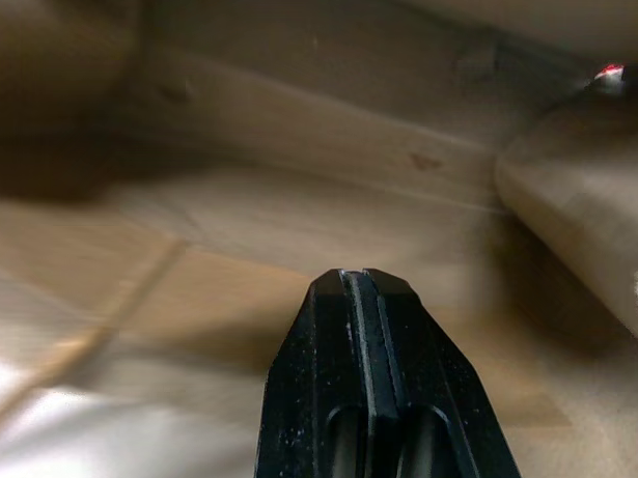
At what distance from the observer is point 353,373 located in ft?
0.198

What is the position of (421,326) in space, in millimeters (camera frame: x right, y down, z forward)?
(17, 15, 70)

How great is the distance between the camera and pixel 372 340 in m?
0.067

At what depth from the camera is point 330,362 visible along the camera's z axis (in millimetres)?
61

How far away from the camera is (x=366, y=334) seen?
6.8 cm

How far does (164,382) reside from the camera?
84 mm

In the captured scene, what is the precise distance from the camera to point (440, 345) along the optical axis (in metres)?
0.071

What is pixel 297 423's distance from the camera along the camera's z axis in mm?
55

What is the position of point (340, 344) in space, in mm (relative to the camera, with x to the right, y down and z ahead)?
(3, 17, 65)

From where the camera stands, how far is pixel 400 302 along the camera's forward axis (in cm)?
7.4

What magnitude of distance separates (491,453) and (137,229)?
97 mm

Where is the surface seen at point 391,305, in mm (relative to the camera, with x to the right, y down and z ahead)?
(13, 12, 74)

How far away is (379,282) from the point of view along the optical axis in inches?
3.18
